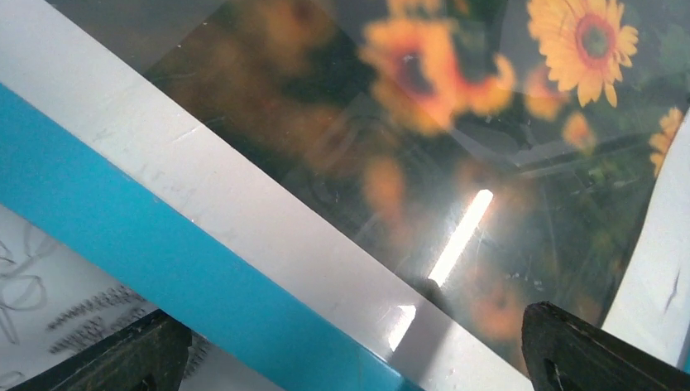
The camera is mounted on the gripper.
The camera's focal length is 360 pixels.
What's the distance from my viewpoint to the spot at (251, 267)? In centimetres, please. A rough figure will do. 9 centimetres
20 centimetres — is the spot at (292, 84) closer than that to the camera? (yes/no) yes
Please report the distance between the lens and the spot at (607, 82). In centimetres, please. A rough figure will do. 16 centimetres
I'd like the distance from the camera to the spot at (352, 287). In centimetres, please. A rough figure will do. 11 centimetres
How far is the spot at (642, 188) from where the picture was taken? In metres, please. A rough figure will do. 0.16 metres
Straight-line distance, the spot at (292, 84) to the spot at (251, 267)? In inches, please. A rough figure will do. 2 inches
